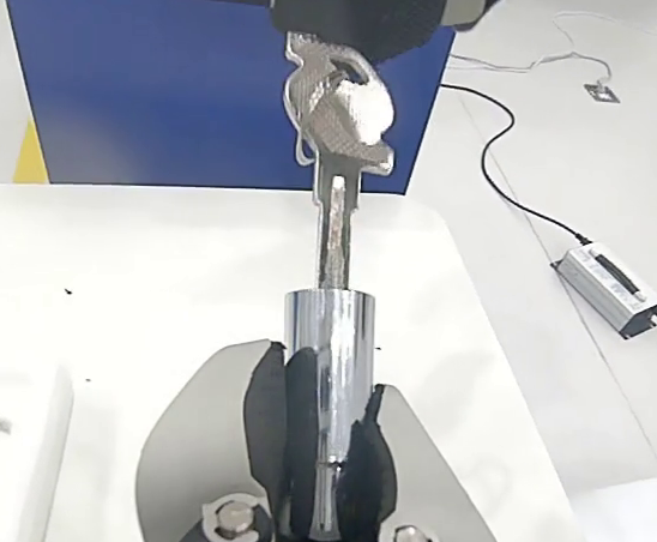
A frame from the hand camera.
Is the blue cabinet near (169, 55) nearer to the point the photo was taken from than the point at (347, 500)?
no
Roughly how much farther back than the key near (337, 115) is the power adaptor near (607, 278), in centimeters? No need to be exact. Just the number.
138
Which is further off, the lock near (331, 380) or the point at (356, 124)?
point at (356, 124)
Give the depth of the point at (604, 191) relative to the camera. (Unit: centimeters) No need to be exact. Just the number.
195
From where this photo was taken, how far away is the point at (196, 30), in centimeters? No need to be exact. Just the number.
57
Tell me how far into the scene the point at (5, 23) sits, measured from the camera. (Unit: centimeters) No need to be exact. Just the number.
202
